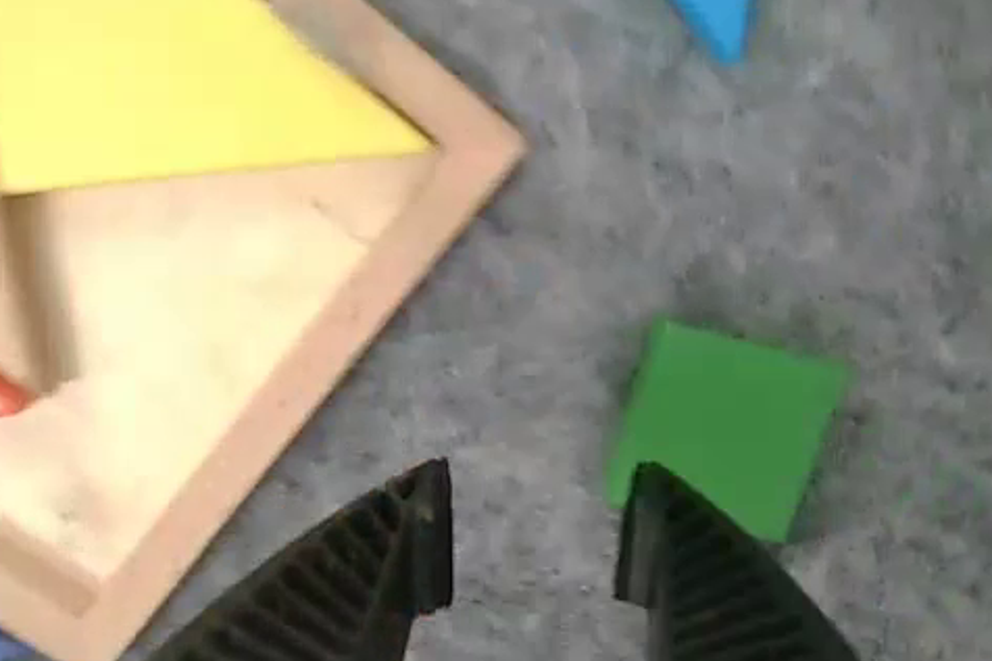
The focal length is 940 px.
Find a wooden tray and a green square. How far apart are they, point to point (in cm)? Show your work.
Wooden tray: pixel (463, 186), depth ≈ 16.1 cm
Green square: pixel (730, 424), depth ≈ 17.0 cm
Difference in the image plane ≈ 6.3 cm
Depth difference = 17.0 - 16.1 = 0.9 cm
Straight-line distance = sqrt(difference in the image plane^2 + depth difference^2) = sqrt(6.3^2 + 0.9^2) = 6.4 cm
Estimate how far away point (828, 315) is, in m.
0.177
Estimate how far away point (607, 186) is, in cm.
16.9
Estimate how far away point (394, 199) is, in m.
0.166
